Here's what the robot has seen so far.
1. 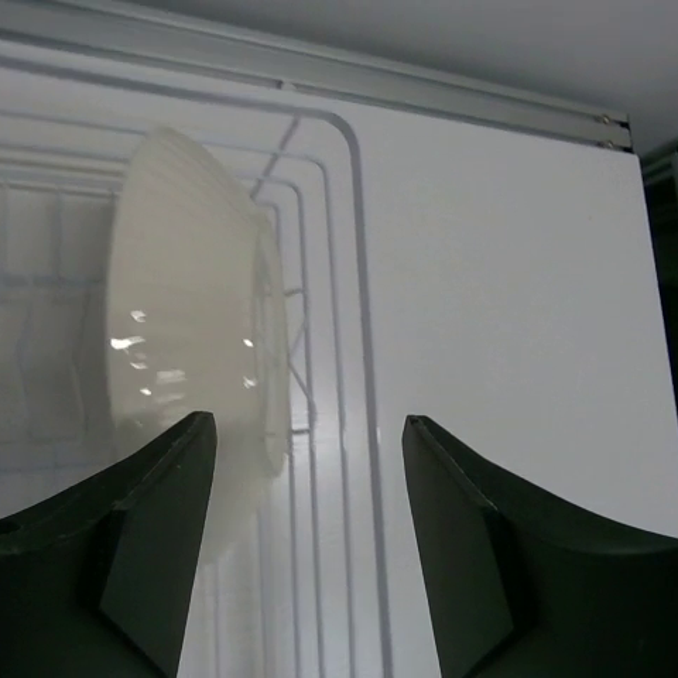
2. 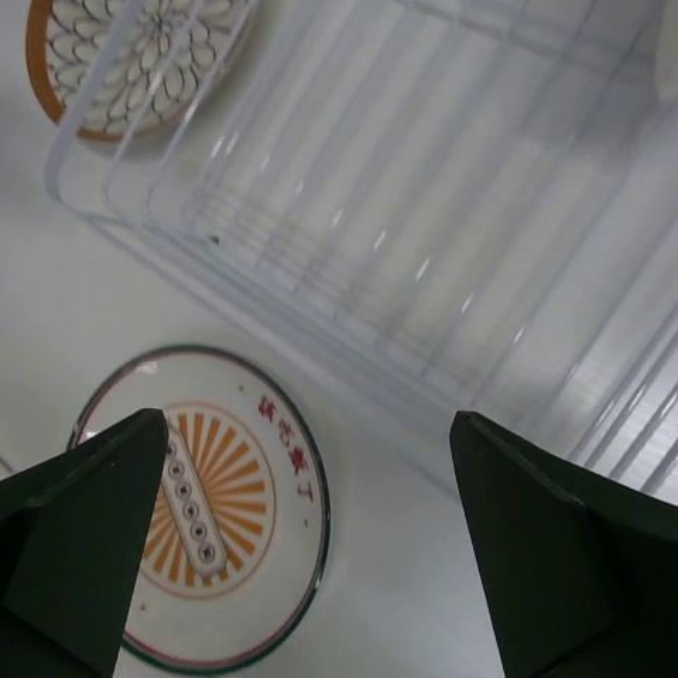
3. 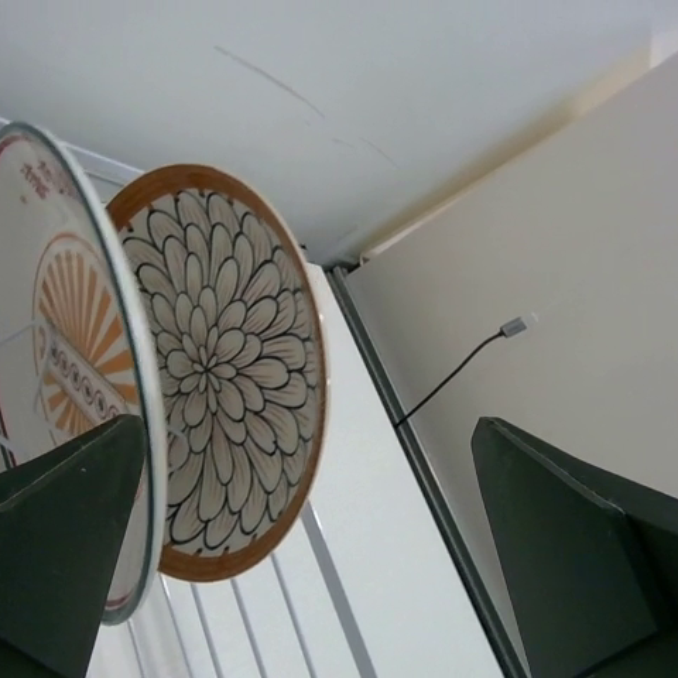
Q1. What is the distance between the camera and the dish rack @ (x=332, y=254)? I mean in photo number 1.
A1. 42.3cm

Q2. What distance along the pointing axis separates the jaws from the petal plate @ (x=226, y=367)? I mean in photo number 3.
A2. 10.3cm

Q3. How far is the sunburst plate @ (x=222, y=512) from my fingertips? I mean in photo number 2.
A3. 21.7cm

